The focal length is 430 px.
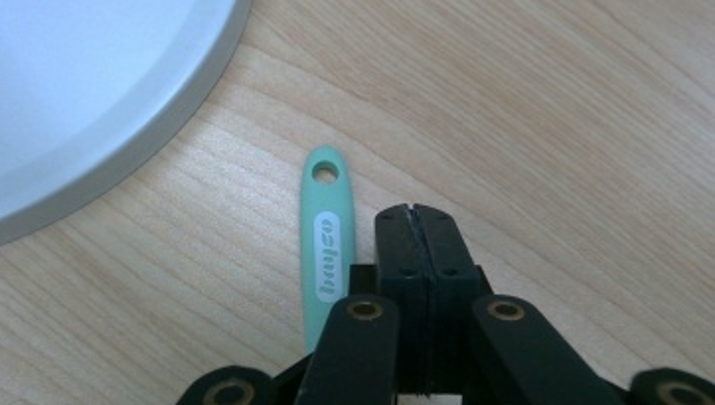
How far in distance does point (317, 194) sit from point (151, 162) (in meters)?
0.051

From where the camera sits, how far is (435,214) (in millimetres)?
97

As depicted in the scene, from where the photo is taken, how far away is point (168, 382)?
0.112m

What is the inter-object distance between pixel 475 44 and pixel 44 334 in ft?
0.513

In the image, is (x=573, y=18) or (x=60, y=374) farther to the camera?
(x=573, y=18)

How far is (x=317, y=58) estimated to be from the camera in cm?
14.4

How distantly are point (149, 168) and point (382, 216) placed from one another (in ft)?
0.232

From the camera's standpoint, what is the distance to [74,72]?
0.426 ft

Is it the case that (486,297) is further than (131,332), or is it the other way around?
(131,332)

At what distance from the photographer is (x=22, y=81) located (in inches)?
5.07

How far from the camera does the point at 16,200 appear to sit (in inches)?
4.59

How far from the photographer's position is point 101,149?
0.400ft

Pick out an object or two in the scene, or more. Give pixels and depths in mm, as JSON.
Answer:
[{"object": "green handle", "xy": [326, 243], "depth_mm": 118}]

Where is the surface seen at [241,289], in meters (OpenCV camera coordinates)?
(-0.032, 0.024, 0.120)

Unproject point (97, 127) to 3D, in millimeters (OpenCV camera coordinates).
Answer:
(-73, -21, 124)

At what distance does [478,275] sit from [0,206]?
12.3cm

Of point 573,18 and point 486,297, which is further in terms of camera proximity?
point 573,18

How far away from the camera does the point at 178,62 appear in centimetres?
13.0
